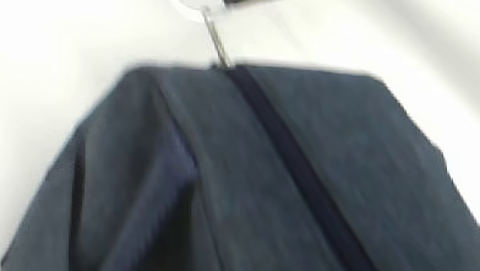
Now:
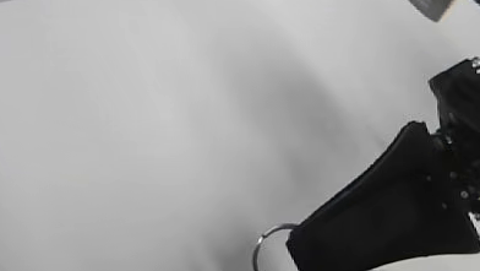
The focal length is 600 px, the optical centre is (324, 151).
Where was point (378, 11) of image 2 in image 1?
out of view
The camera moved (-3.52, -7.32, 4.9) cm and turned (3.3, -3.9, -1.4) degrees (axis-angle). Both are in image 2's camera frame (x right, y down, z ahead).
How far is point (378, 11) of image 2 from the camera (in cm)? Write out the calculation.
Same point in image 1: out of view, so can't triangulate
Estimated depth: about 52.9 cm
